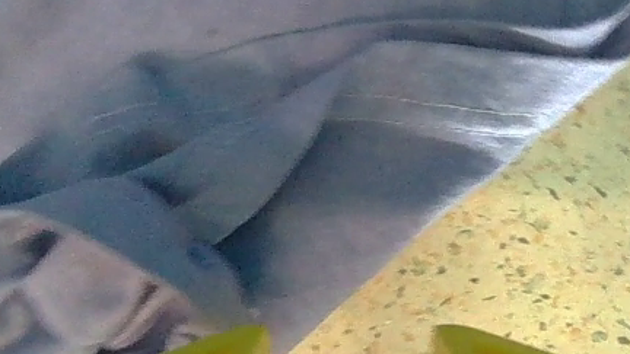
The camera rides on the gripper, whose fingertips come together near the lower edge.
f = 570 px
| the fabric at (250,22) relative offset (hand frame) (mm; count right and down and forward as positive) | (-26, -34, 79) |
